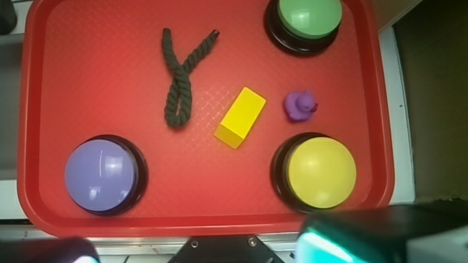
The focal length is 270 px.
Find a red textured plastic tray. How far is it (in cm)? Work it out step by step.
Pixel: (97, 78)
Endpoints: (21, 105), (385, 101)
Span in pixels = √((385 - 21)² + (105 - 101)²) = 364 px
Physical span ≈ 41.9 cm
Distance from the camera = focal length · physical span / span in pixels = 270 · 41.9 / 364 = 31.1 cm
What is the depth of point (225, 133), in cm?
29.3
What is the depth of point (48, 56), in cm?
31.2
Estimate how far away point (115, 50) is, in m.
0.315
